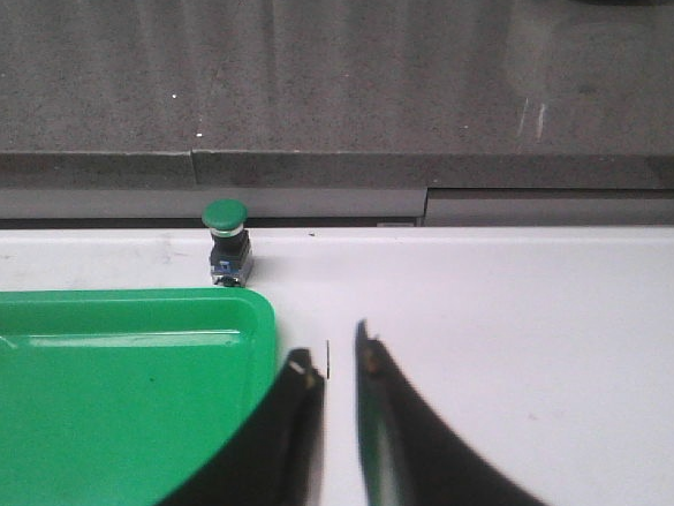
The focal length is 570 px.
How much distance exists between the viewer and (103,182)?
534mm

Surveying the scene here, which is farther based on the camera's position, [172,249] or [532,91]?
[532,91]

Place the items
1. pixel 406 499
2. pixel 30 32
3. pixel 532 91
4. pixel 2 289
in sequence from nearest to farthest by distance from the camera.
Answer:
pixel 406 499, pixel 2 289, pixel 532 91, pixel 30 32

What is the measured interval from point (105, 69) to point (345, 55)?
28.0cm

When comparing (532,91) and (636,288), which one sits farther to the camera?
(532,91)

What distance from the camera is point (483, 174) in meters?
0.540

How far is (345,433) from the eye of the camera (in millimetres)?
416

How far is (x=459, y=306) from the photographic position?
0.511 m

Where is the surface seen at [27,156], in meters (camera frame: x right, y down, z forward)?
(-0.281, -0.088, 0.511)

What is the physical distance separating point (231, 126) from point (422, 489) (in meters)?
0.499

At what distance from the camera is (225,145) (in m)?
0.524

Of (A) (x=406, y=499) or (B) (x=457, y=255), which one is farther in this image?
(B) (x=457, y=255)

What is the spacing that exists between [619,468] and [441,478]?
385 millimetres

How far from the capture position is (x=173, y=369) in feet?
1.475

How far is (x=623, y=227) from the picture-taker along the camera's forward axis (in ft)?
1.974

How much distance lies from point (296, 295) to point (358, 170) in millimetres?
131

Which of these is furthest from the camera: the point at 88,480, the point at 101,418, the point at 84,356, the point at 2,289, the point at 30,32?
the point at 30,32

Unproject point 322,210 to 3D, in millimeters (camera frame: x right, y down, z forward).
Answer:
(-15, -44, 584)

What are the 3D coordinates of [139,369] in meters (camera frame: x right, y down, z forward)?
(-0.155, 0.091, 0.449)

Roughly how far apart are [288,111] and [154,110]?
0.136 meters

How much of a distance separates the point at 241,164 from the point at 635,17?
63.0cm

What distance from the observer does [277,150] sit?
1.710ft

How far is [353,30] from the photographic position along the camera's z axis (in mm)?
748
